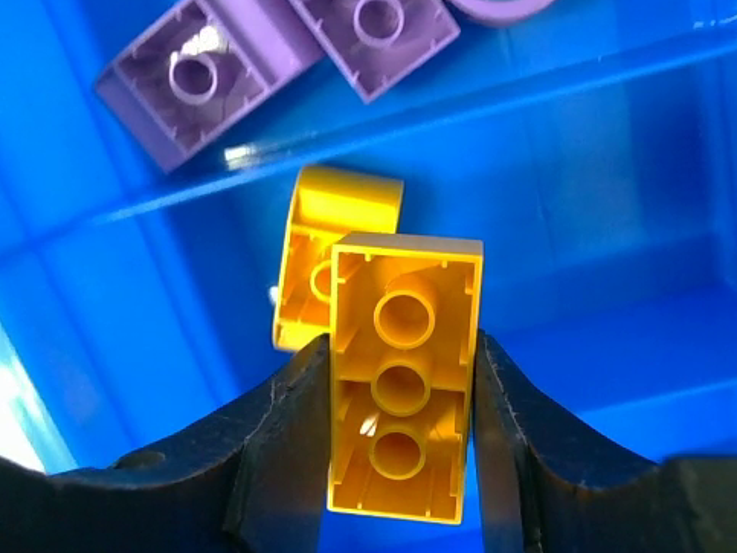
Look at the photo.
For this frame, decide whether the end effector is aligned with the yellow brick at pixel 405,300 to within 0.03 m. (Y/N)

Y.

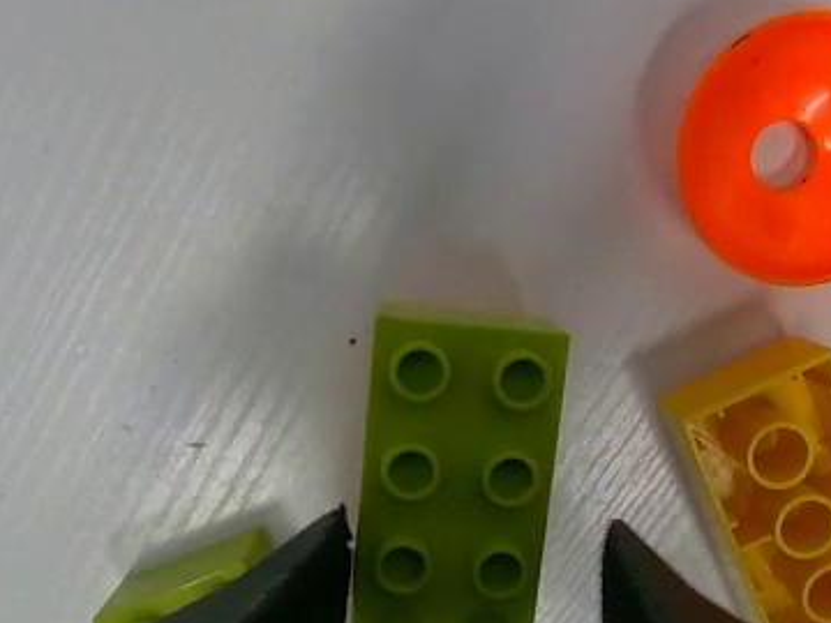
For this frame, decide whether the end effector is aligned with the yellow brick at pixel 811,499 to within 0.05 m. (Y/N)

N.

